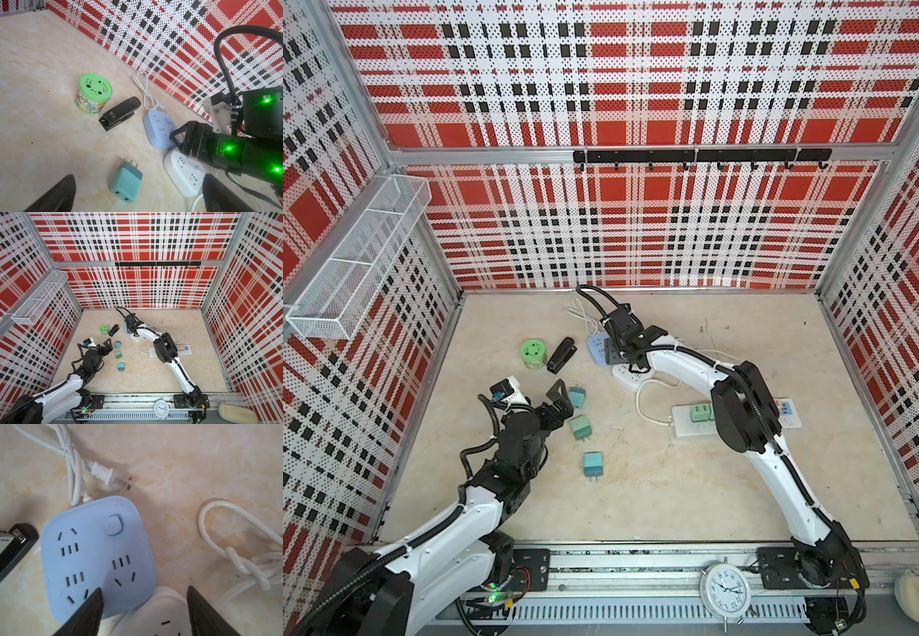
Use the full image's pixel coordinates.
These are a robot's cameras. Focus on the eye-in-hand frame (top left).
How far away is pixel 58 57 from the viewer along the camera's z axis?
1.053ft

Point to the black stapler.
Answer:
[120, 112]

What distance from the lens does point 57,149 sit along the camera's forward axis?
0.20 meters

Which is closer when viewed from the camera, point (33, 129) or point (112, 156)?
point (33, 129)

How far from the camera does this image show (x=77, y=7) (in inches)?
17.92

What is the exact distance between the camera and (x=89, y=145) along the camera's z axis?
0.24 meters

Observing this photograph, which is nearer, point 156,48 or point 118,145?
point 118,145

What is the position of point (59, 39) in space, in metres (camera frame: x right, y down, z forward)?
(-0.232, -0.177, 0.368)

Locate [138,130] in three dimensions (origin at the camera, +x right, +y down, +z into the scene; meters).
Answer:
(-0.007, 0.058, 0.333)

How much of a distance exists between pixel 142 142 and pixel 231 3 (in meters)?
0.47

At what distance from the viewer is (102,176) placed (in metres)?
0.22

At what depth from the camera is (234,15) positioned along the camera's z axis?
0.43m

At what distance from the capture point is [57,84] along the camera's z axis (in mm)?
275

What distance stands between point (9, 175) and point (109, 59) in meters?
0.38

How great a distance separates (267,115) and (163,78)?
0.45 metres

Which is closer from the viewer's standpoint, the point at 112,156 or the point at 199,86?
the point at 112,156

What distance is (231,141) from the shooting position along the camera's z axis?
0.22 m

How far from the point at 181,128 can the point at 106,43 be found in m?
0.43
